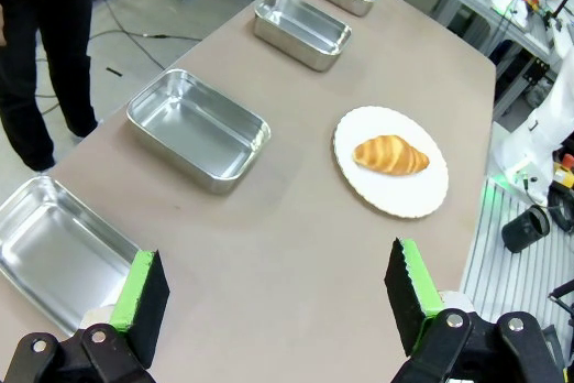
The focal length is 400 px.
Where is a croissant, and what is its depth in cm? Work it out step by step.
Position in the image: (386, 154)
Edges: (390, 135), (390, 174)
Span in the image = 174 - 135 = 39 px
Physical span ≈ 6.4 cm
Depth = focal length · physical span / span in the image = 400 · 6.4 / 39 = 65.6 cm
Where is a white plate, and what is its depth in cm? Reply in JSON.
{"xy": [406, 196], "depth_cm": 61.3}
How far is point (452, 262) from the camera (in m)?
0.571
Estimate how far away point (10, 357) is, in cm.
35.3
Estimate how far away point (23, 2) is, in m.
0.785
